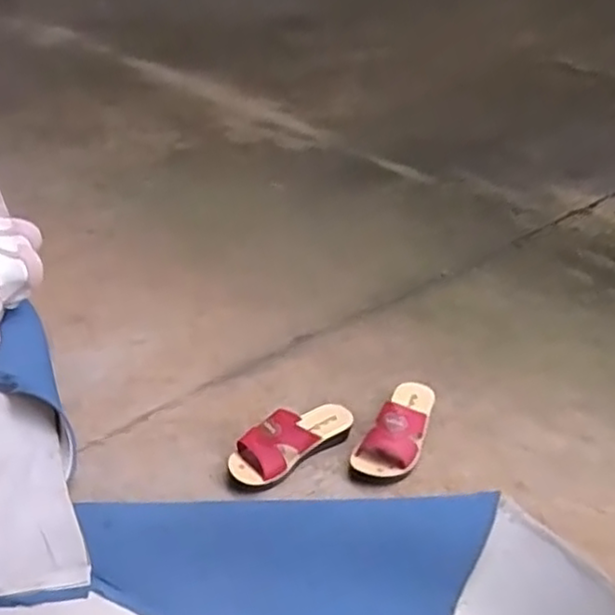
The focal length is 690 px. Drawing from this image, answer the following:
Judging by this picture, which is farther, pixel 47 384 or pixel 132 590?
pixel 47 384

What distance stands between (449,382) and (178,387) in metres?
0.463

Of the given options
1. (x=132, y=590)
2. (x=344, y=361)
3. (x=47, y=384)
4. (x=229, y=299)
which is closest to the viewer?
(x=132, y=590)

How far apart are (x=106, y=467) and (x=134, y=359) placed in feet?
0.951

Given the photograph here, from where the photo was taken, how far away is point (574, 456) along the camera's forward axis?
114.6cm

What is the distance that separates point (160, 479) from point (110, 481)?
0.078 meters

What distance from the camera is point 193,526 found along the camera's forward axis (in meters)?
0.906

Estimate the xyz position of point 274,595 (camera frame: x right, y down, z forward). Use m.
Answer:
(-0.042, 0.370, 0.852)

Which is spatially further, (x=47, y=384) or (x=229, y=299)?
(x=229, y=299)

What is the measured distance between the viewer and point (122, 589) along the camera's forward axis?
2.792 feet

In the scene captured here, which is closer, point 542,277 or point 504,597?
point 504,597

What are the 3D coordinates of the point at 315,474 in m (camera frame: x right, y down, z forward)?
(0.009, 0.259, 1.057)

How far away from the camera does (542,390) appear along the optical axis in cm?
123.5

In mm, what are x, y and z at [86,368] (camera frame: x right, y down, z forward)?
(-404, 113, 1214)

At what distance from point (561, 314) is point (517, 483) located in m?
0.407

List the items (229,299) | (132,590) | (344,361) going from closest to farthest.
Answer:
(132,590)
(344,361)
(229,299)

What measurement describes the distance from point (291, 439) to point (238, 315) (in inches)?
16.65

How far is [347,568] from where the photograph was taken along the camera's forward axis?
0.887m

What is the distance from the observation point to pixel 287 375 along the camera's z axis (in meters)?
1.248

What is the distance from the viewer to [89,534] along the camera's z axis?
905mm

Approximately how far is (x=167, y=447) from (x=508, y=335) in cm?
64.1

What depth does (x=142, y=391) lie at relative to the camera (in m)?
1.190

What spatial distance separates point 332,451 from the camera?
3.602ft
